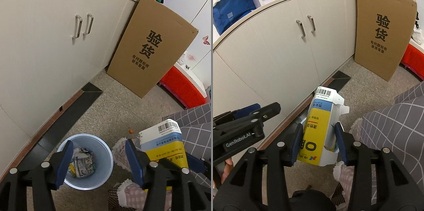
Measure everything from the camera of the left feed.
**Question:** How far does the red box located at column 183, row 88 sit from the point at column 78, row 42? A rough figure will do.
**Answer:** Roughly 121 centimetres

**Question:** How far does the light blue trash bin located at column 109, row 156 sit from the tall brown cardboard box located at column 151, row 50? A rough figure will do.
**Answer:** Roughly 76 centimetres

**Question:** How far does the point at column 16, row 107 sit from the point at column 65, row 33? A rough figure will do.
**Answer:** Roughly 32 centimetres

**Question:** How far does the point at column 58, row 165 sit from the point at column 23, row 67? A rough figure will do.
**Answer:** Roughly 32 centimetres

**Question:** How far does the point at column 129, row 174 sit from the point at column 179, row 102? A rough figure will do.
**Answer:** Roughly 117 centimetres

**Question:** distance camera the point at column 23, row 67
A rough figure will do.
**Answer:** Roughly 26 centimetres

